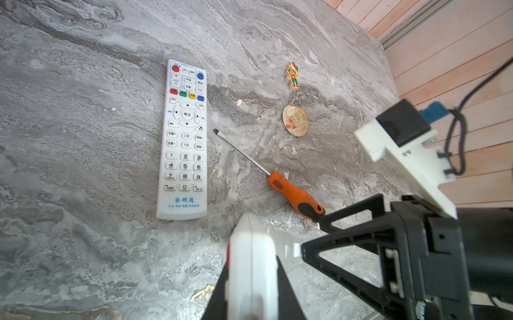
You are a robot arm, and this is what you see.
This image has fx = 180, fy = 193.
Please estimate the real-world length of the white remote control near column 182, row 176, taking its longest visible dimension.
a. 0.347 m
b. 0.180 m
b. 0.180 m

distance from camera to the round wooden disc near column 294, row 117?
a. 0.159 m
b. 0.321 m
b. 0.321 m

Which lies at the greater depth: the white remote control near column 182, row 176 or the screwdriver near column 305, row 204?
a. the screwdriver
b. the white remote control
a. the screwdriver

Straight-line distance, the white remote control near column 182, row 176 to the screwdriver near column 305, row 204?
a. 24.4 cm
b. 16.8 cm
b. 16.8 cm

